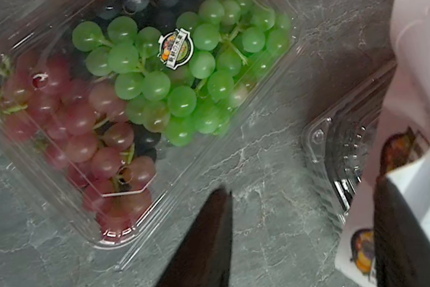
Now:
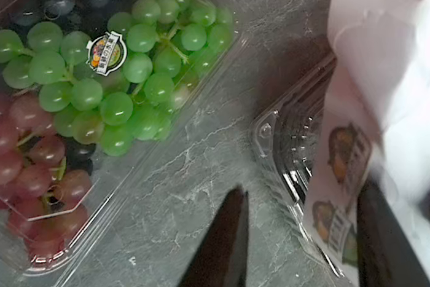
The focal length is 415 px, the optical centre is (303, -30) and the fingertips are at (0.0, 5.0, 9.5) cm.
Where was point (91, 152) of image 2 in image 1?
[156, 141]
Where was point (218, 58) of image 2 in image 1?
[275, 61]
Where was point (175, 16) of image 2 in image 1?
[237, 18]
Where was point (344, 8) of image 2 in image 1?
[407, 6]
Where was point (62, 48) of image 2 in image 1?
[136, 41]
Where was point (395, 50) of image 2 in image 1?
out of view
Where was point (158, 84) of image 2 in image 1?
[220, 81]
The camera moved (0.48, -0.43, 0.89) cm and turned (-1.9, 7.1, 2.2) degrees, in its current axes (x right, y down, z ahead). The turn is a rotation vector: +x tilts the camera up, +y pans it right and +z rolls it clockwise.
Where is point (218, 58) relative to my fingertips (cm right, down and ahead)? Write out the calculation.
In image 1: (275, 61)
Lens distortion: small
With the camera's turn undone = (275, 61) rotated by (1.9, -7.1, -2.2) degrees = (226, 50)
Disparity in x = 226 - 218 = 8 px, too small to triangulate
Depth ≈ 30.3 cm
Right of the camera ≈ -6.2 cm
Down from the camera ≈ 6.0 cm
From the fingertips = (right, down, depth) - fingertips = (-6.2, 6.0, 30.3) - (0.0, 5.0, 9.5) = (-6.2, 1.0, 20.8) cm
Would the fingertips close on that exact spot? no
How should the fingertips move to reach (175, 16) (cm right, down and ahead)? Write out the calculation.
In image 1: (237, 18)
Lens distortion: small
With the camera's turn undone = (237, 18) rotated by (1.9, -7.1, -2.2) degrees = (185, 9)
Disparity in x = 185 - 175 = 10 px
Pixels from centre = 185 - 303 = -118 px
Depth = (focal length × move right - pixels from centre × move ahead) / disparity = (415 × 0.48 - (-118) × 0.89) / 10 = (199.2 - (-105.02)) / 10 = 304.22 / 10 = 30.4 cm
Right of the camera ≈ -9.4 cm
Down from the camera ≈ 3.1 cm
From the fingertips = (right, down, depth) - fingertips = (-9.4, 3.1, 30.4) - (0.0, 5.0, 9.5) = (-9.4, -1.9, 20.9) cm
Would the fingertips close on that exact spot? no
